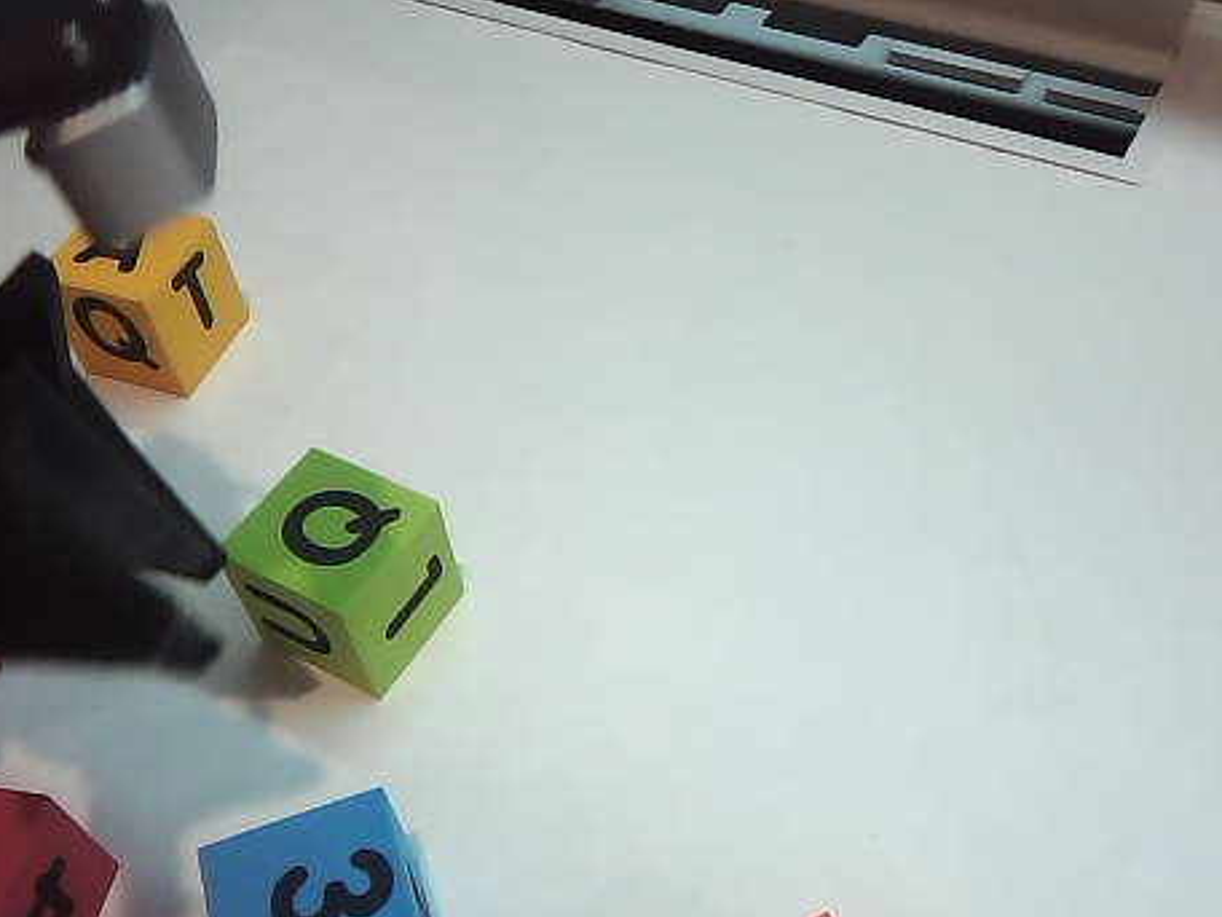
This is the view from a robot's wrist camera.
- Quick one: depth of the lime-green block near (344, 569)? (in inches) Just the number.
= 14.6
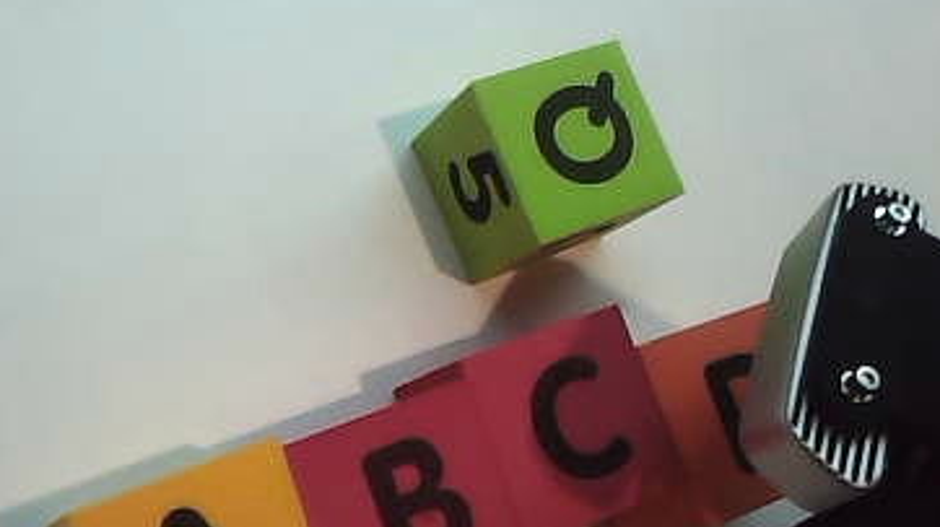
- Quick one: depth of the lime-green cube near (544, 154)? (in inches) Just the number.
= 12.9
